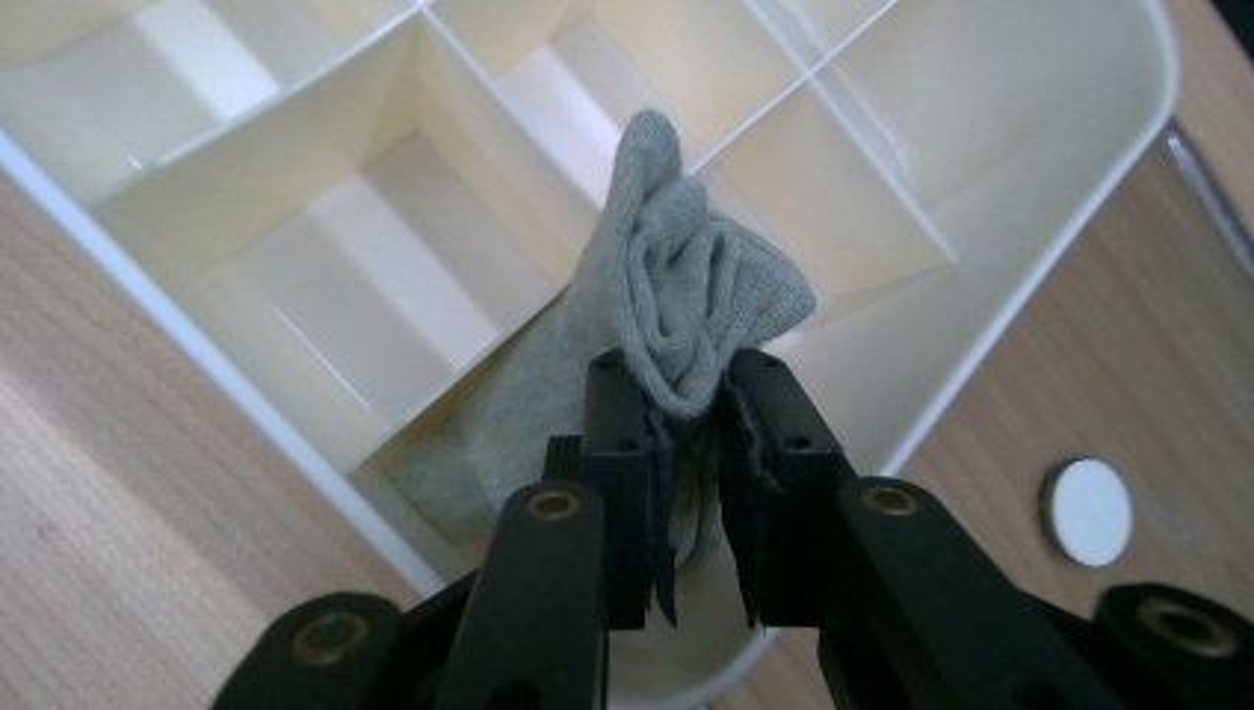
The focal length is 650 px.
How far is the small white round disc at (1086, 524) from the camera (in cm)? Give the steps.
Real size ≈ 3.6 cm
Edge pixels: (1086, 457), (1086, 566)
Size in the image = 566 - 457 = 109 px
Depth = focal length * real size / size in the image = 650 * 3.6 / 109 = 21.5 cm
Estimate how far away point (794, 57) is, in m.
0.15
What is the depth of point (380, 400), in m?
0.15
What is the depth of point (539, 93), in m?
0.17
